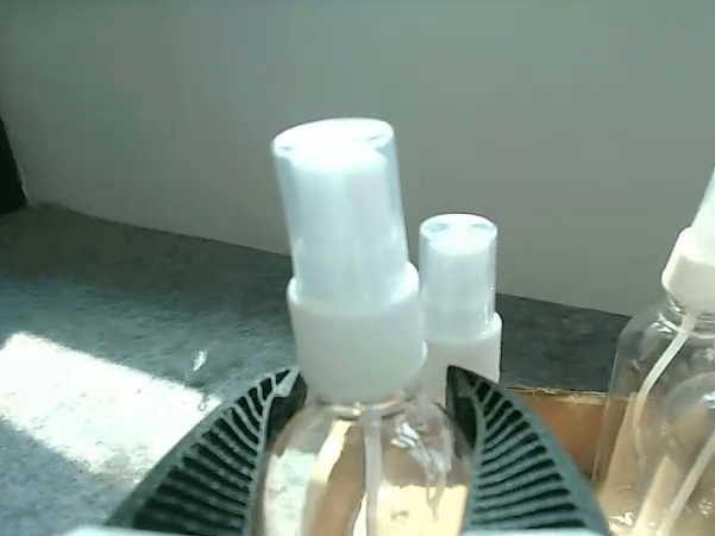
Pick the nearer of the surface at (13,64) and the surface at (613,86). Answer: The surface at (613,86), I think.
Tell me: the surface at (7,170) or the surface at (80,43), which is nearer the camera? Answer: Should be the surface at (80,43).
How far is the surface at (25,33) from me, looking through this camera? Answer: Its depth is about 50.6 centimetres.
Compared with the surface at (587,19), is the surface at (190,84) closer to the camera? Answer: no
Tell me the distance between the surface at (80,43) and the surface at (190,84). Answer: Around 11.8 centimetres.
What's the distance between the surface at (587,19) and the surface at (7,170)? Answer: The distance is about 56.9 centimetres.
